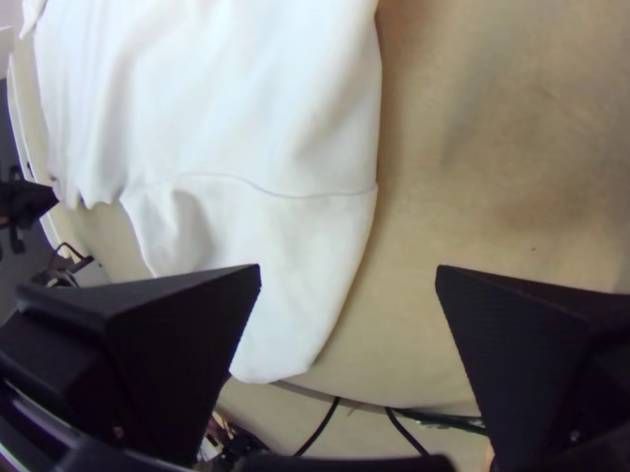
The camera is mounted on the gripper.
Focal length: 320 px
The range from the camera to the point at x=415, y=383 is 20.0 centimeters.
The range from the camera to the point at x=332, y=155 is 13.4 centimeters.
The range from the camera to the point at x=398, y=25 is 9.8 centimeters.
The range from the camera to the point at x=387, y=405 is 23.3 centimeters.
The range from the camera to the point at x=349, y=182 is 13.9 centimeters.
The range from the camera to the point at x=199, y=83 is 16.0 centimeters.
